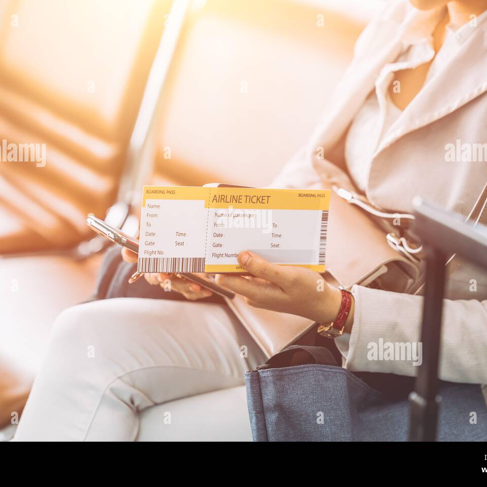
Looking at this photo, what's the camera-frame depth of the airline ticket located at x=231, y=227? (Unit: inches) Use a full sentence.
The camera is 27.6 inches from the airline ticket located at x=231, y=227.

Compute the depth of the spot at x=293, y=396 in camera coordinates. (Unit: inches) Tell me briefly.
28.6 inches or so.

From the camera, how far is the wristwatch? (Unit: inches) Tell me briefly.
About 29.9 inches from the camera.

